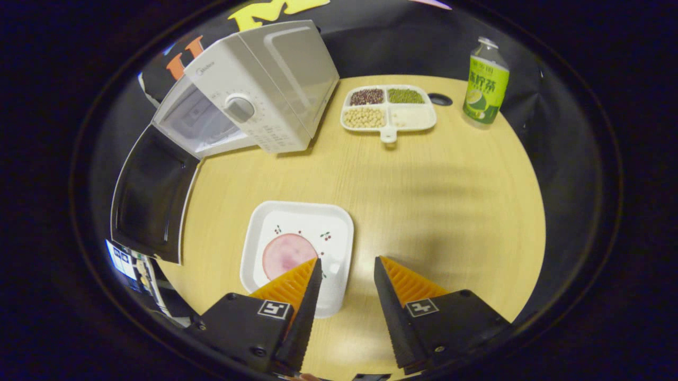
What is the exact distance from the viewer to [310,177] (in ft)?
0.83

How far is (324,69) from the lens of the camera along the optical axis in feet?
0.88

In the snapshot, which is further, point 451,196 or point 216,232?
point 216,232

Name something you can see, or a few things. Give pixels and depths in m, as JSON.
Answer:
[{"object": "plate", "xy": [337, 243], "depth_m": 0.197}]

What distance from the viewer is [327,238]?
0.663 feet

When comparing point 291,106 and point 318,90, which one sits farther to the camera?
point 318,90

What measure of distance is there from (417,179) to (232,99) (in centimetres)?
26.3

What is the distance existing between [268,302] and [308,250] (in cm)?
13.4

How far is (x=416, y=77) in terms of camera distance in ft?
1.00

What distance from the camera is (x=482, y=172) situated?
0.18 metres

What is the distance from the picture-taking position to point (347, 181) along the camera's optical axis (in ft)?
0.76

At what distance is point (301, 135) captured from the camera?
0.23 metres

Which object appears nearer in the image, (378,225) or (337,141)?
(378,225)

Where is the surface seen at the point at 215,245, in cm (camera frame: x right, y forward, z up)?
(-24.6, 25.4, -11.8)

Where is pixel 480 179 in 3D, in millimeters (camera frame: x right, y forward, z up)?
(203, 182, 23)

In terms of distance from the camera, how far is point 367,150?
0.25 meters

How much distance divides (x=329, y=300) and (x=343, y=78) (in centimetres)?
65.9

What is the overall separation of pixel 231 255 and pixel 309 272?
0.21m
